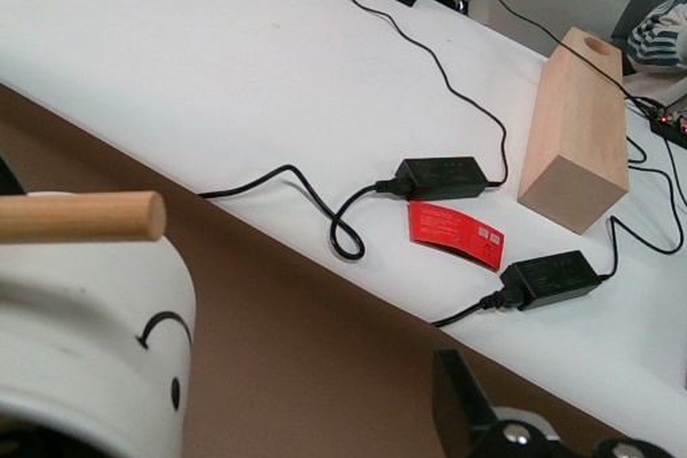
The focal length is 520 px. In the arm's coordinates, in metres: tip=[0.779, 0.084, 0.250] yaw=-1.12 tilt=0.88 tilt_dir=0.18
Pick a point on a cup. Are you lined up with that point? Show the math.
Cup: at (30, 334)
Where the gripper would land if lowered vertically: below the picture
Offset right in the picture ≈ -0.066 m
Offset up in the picture ≈ -0.016 m (as if seen from straight overhead; perspective puts the point's pixel above the landing spot)
Picture right, in the arm's axes = (cos(yaw), sin(yaw)) = (cos(-1.12), sin(-1.12)) = (0.436, -0.900)
Picture up, in the arm's axes = (-sin(yaw), cos(yaw)) = (0.900, 0.436)
Move = offset right × picture right + offset up × picture up = -0.066 × (0.436, -0.900) + (-0.016) × (0.900, 0.436) = (-0.043, 0.052) m
Target = tip + move = (0.779, 0.084) + (-0.043, 0.052) = (0.736, 0.136) m
Length of the move = √((-0.043)² + 0.052²) = 0.067 m
Lined up (within 0.02 m)? 0.067 ≥ 0.02, so no
